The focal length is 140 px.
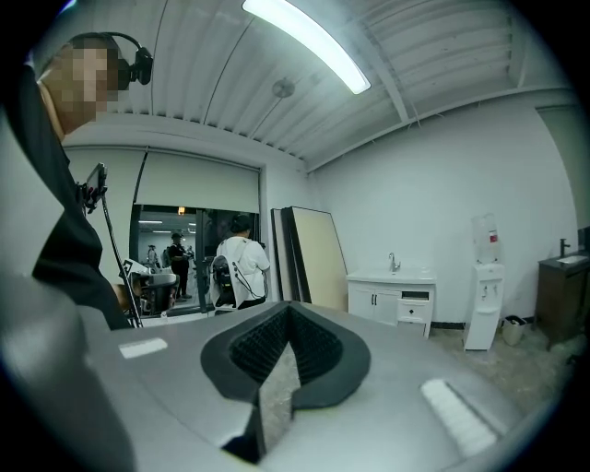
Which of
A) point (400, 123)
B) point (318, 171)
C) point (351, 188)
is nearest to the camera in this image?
point (400, 123)

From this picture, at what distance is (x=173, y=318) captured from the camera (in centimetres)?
129.4

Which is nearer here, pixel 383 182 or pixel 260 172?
pixel 383 182

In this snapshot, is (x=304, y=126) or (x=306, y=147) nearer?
(x=304, y=126)

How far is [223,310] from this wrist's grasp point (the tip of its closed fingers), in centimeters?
121.9

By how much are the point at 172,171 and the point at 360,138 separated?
2857mm

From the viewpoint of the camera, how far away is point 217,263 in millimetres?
1158

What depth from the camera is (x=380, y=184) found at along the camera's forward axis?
72.60 inches

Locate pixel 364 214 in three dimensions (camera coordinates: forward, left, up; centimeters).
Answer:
(205.3, -118.1, 31.5)

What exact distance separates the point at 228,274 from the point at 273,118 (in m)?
2.072

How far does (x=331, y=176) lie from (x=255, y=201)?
1.516m

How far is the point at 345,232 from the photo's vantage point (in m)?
2.322

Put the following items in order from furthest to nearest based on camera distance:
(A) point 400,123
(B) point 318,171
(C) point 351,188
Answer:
(B) point 318,171
(C) point 351,188
(A) point 400,123

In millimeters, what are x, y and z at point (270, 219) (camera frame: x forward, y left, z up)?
(2160, 307, 224)

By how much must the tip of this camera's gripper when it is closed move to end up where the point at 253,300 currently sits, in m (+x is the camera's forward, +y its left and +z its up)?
(1.159, 0.355, -0.590)

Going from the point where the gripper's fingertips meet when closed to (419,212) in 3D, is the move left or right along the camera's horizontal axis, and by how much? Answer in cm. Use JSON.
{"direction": "right", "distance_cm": 169.8}

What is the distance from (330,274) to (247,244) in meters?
1.292

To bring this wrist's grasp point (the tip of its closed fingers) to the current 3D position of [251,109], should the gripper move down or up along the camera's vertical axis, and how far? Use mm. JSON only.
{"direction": "up", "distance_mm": 1692}

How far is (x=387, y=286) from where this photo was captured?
4.362 feet

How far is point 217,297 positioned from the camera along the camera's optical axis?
112.8 cm

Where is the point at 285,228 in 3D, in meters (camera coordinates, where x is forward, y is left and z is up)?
(2.140, 0.075, 0.093)

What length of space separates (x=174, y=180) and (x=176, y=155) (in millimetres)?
406

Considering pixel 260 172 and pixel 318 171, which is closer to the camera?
pixel 260 172

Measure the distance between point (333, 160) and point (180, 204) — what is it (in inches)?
107.14

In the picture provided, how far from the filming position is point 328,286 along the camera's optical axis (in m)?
1.881

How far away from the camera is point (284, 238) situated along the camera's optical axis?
6.975ft

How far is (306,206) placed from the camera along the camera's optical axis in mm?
2709
